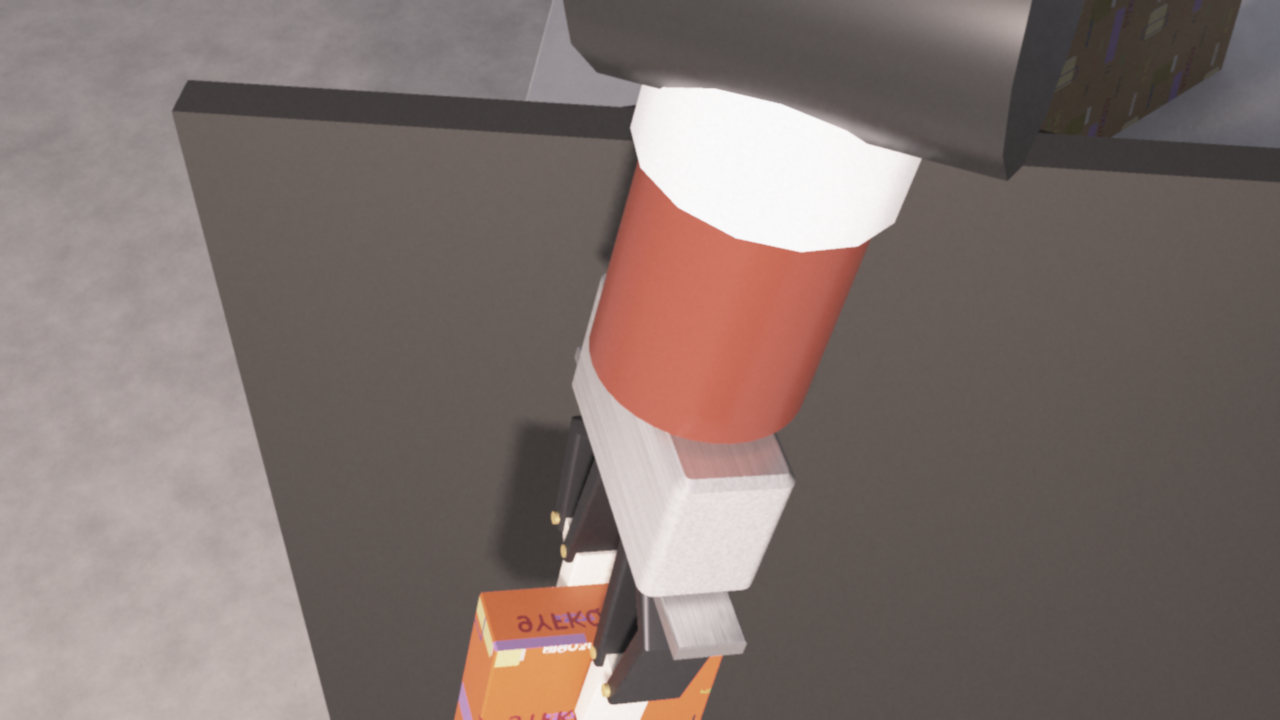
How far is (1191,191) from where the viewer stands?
1.929 feet

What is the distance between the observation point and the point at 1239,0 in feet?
4.319

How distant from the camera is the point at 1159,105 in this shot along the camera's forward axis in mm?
1329

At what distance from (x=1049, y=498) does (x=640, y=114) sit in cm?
36.5

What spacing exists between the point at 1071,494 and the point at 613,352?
0.324 metres

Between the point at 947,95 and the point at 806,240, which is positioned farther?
the point at 806,240

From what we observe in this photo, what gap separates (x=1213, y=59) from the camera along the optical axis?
1.346 meters

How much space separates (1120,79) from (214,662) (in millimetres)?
1079

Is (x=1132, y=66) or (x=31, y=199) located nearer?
(x=1132, y=66)

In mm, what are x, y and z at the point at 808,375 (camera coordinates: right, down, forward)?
(47, 4, 460)

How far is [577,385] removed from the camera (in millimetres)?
534

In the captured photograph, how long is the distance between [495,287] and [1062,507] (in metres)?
0.266

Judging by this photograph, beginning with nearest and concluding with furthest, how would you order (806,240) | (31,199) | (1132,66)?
(806,240) < (1132,66) < (31,199)

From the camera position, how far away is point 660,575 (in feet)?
1.565

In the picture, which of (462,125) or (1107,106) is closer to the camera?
(462,125)

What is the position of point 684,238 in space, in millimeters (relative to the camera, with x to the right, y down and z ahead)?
(11, -31, 419)

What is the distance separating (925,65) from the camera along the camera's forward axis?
0.345 m

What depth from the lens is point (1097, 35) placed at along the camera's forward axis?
3.925 feet

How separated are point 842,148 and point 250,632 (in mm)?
1479

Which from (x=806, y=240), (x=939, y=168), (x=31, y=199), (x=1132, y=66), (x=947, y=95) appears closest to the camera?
(x=947, y=95)

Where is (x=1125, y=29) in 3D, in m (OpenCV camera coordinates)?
(0.361, -0.245, 1.219)

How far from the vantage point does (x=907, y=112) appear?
0.359 metres

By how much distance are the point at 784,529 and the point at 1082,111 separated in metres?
0.626
